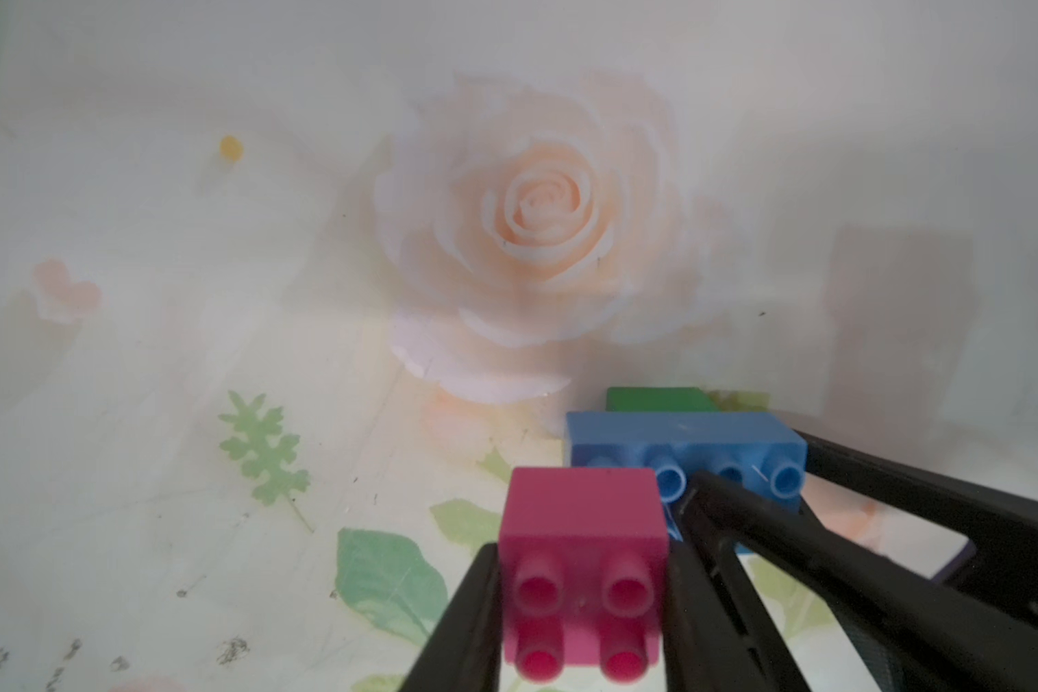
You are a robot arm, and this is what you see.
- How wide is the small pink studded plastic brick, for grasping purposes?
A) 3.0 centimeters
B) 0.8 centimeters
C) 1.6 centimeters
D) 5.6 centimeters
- A)
